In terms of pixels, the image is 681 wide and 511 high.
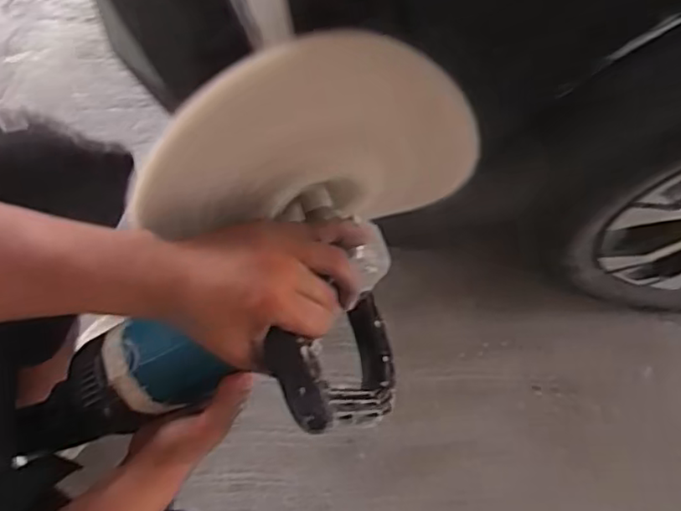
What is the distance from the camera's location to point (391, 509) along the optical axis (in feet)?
2.627

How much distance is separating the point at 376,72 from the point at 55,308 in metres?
0.253

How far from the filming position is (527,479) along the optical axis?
2.709 ft

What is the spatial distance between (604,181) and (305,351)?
33.8 cm

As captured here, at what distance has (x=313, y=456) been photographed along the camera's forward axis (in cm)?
83.3

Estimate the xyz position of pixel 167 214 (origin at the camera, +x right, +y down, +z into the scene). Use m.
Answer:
(-0.119, -0.029, 0.424)

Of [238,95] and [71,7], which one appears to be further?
[71,7]

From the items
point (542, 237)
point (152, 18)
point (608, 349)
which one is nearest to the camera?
point (542, 237)

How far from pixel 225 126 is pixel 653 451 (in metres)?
0.750

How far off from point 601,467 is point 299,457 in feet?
1.314

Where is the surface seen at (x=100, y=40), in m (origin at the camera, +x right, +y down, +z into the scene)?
(-0.422, -0.377, 1.077)

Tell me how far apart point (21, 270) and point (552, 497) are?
0.714 meters

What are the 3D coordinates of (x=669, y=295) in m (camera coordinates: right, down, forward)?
(0.454, 0.055, 0.871)

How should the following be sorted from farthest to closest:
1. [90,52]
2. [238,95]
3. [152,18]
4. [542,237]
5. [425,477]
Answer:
[152,18], [90,52], [425,477], [542,237], [238,95]

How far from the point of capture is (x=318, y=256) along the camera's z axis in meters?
0.400

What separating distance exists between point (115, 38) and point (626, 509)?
0.838 m

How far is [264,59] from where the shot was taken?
0.367m

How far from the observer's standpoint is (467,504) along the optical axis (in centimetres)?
80.6

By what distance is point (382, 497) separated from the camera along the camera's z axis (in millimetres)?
804

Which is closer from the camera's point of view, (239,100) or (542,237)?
(239,100)

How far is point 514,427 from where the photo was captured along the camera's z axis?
33.65 inches

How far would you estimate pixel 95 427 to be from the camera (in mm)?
507

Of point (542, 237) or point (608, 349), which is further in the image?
point (608, 349)
